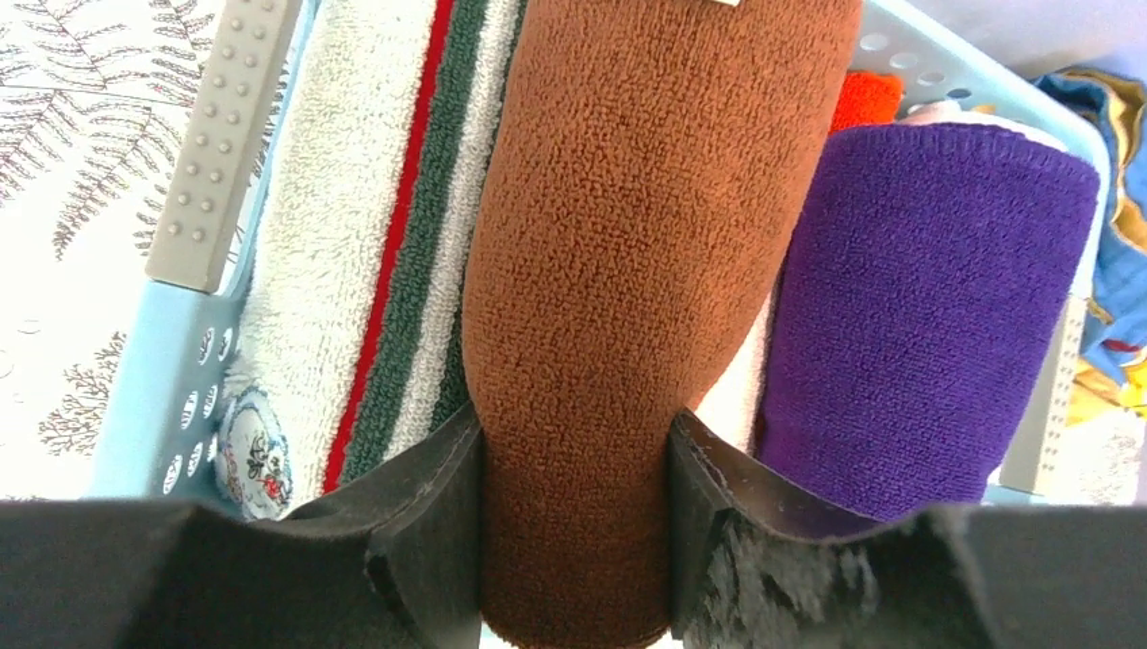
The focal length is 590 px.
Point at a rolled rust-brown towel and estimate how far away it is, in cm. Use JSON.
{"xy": [637, 244], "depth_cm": 10.7}
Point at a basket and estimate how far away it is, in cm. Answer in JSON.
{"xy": [164, 392], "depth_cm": 11.7}
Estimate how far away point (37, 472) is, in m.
0.177
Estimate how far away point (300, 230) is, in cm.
13.1
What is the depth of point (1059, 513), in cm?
3.4
